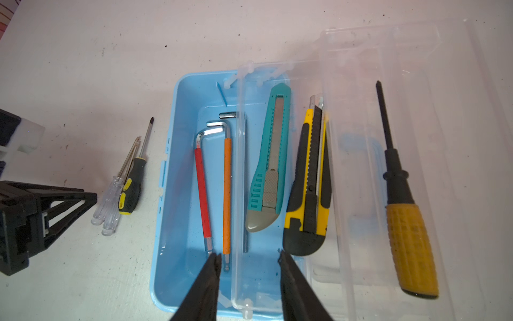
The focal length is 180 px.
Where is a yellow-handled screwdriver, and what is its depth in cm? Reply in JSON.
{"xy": [130, 192], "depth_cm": 27.5}
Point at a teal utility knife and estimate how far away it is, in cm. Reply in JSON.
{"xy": [268, 183], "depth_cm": 18.3}
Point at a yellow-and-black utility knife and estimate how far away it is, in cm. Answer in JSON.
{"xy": [305, 226], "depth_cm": 16.5}
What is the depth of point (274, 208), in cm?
17.6
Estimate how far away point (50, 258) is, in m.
0.29
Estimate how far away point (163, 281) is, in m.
0.21
